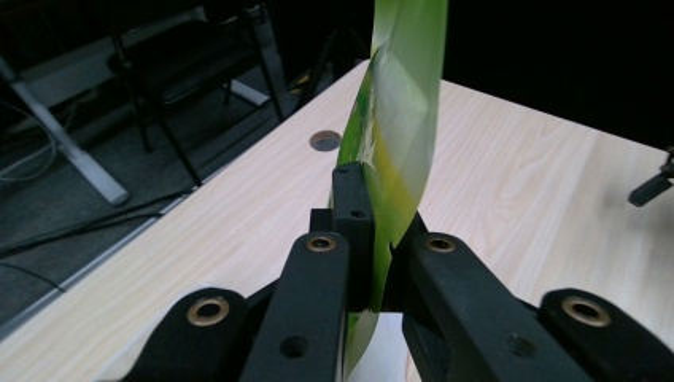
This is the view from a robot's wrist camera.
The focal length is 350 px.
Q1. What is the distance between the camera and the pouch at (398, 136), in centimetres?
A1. 8.1 cm.

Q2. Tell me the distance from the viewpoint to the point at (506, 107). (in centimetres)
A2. 56.8 cm.

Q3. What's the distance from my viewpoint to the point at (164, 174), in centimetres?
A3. 139.8 cm.

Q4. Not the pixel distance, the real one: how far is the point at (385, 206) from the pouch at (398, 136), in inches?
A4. 0.7 in.

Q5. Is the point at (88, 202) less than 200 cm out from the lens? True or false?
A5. True.

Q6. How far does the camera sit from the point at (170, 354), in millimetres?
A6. 51 mm.

